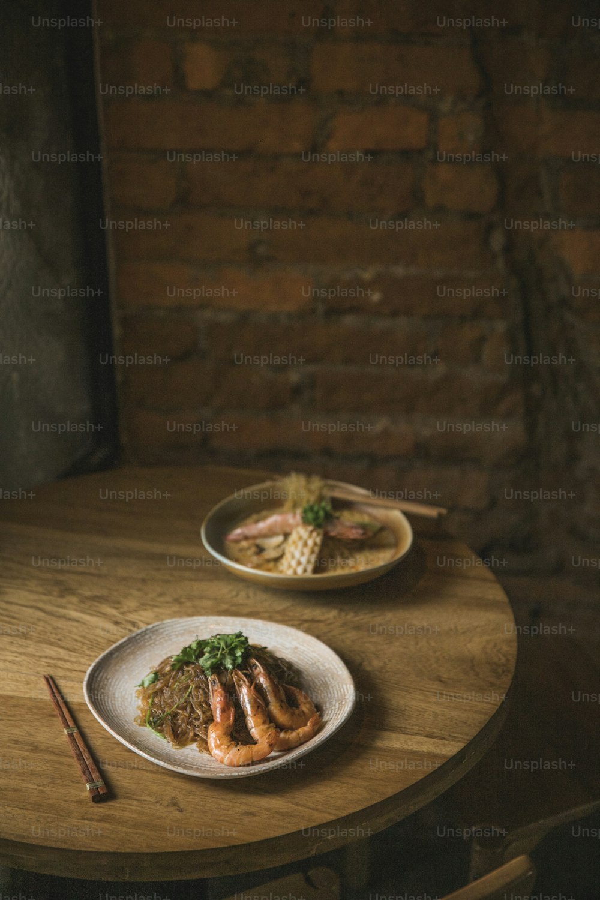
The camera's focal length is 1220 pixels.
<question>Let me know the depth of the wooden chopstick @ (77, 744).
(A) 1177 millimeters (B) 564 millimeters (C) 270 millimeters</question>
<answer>(A) 1177 millimeters</answer>
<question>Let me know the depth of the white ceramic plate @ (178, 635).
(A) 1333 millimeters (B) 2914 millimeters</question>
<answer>(A) 1333 millimeters</answer>
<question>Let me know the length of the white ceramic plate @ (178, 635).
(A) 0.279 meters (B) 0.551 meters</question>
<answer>(A) 0.279 meters</answer>
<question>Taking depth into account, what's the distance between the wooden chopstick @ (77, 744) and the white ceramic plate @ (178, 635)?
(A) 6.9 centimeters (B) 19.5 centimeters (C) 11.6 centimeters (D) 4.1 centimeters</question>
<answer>(B) 19.5 centimeters</answer>
